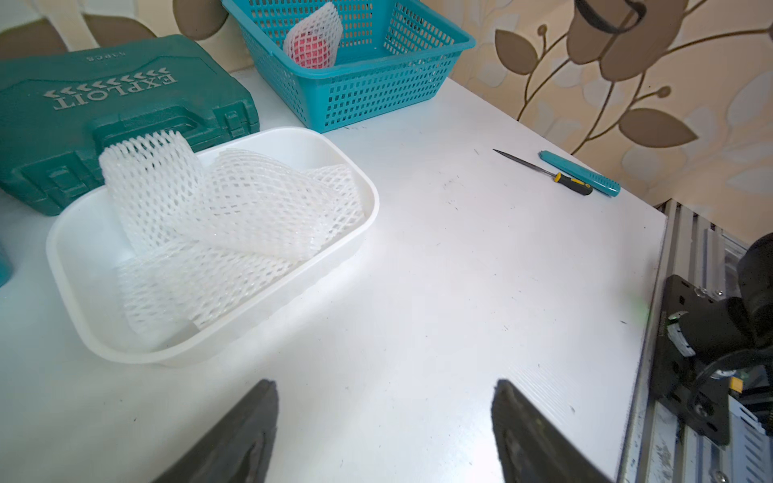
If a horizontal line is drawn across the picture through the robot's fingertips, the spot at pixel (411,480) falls below it.
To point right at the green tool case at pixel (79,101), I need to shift 32cm to the left and 8cm up.
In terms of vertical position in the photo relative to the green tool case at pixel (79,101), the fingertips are further down.
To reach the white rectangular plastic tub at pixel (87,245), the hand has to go left.
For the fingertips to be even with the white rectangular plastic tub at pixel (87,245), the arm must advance 13cm.
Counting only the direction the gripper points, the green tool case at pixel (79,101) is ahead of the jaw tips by 25cm.
